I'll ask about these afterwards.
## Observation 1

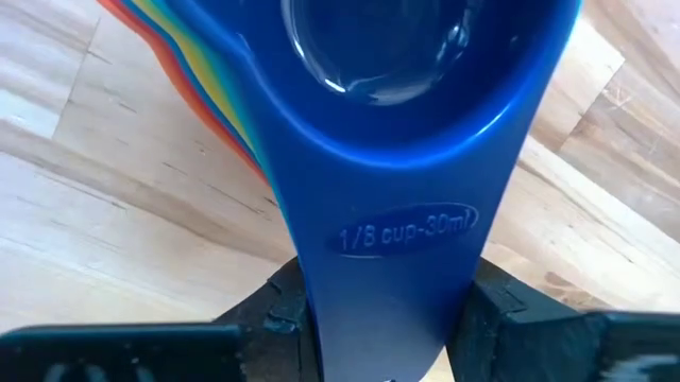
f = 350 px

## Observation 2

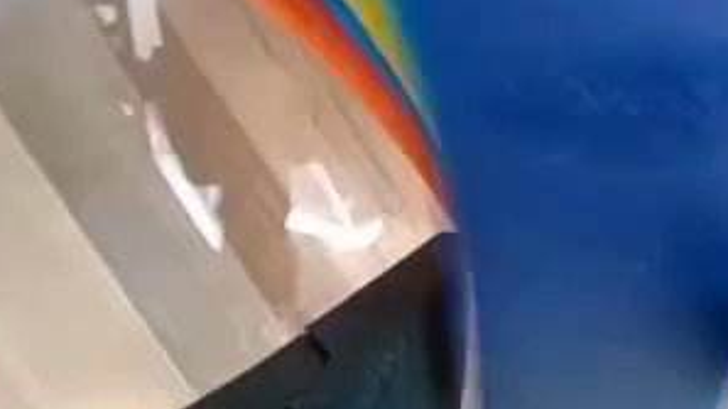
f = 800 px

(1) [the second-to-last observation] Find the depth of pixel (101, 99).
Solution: Looks like 112 millimetres.
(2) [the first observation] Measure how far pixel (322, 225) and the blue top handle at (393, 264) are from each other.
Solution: Best guess: 18 millimetres.
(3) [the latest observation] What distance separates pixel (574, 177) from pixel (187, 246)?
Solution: Roughly 93 millimetres.
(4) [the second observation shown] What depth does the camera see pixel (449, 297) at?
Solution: Somewhere near 88 millimetres.
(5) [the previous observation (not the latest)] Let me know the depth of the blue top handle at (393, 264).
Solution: Approximately 68 millimetres.
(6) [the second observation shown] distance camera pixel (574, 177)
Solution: Somewhere near 74 millimetres.
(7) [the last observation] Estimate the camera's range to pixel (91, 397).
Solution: About 161 millimetres.
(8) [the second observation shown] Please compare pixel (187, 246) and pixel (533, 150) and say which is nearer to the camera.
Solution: Pixel (533, 150) is nearer the lens.
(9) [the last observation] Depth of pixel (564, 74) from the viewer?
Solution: Close to 67 millimetres.
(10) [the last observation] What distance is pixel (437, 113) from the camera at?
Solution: The camera is 72 millimetres from pixel (437, 113).
